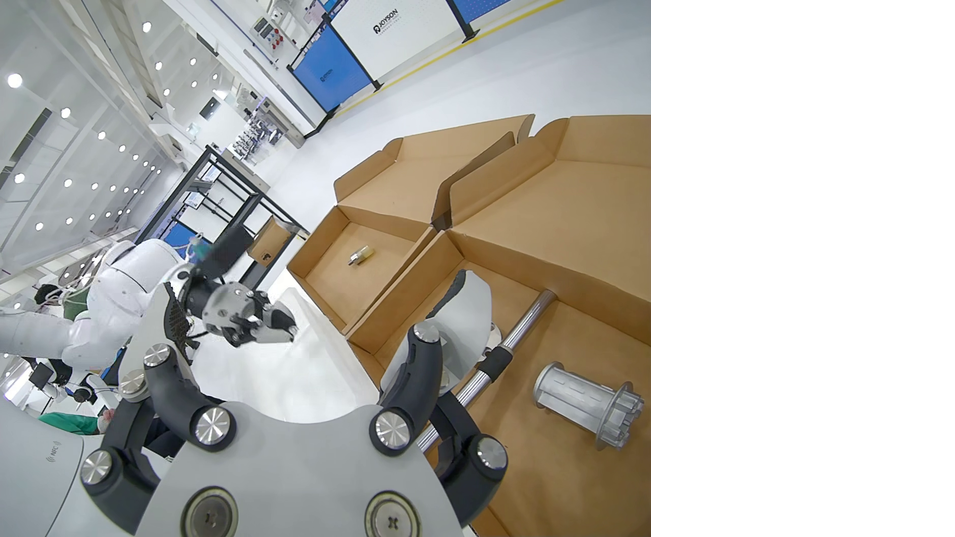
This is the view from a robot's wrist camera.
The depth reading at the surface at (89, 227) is 4.52 m.
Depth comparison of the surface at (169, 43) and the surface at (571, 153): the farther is the surface at (169, 43).
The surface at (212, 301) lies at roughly 0.32 m from the camera.
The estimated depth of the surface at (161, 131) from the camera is 4.45 m.
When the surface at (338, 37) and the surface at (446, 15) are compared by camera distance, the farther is the surface at (338, 37).
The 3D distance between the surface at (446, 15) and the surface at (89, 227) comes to 6.25 m.
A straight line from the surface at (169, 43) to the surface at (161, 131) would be 1.43 m long.
